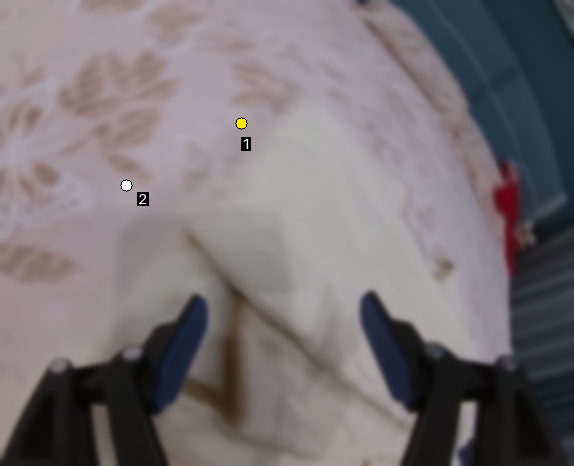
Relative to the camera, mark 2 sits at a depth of 14.8 centimeters.
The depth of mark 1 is 22.7 centimeters.
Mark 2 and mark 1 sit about 11.9 centimeters from each other.
